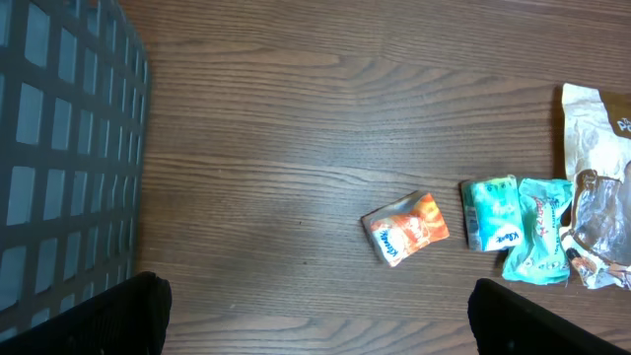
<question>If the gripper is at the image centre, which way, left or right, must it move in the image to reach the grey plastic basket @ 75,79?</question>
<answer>left</answer>
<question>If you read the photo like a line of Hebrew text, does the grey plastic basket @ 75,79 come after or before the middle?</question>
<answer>after</answer>
